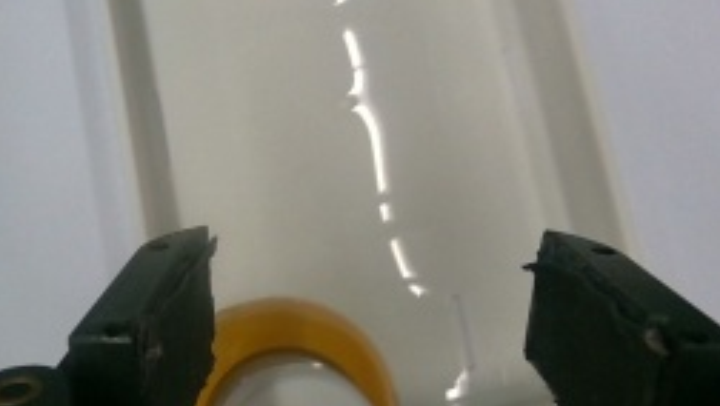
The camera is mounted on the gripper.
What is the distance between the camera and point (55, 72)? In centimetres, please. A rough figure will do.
27
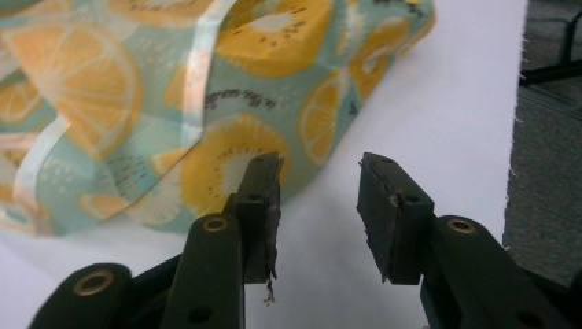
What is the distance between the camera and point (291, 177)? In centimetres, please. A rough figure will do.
14
